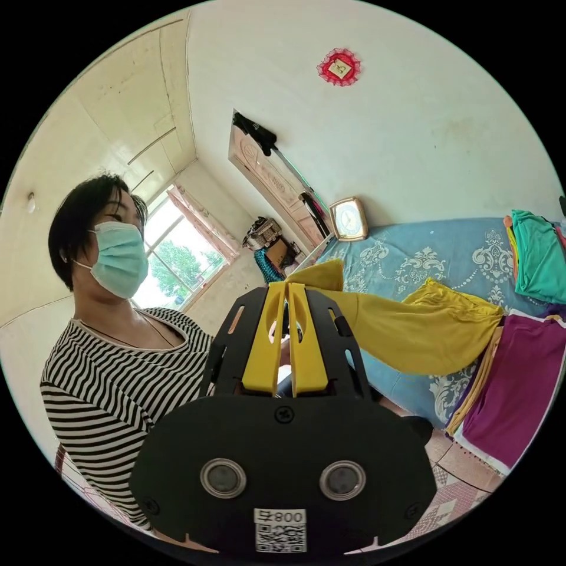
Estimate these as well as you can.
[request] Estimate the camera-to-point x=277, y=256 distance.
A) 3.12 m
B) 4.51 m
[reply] A
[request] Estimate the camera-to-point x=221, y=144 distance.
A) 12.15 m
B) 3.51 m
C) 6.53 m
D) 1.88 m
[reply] D
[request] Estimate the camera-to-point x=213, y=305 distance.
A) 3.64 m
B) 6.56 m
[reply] A
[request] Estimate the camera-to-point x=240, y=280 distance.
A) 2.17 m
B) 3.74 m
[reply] B
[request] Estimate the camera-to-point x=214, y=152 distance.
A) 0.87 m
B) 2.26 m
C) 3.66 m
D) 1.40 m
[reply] B
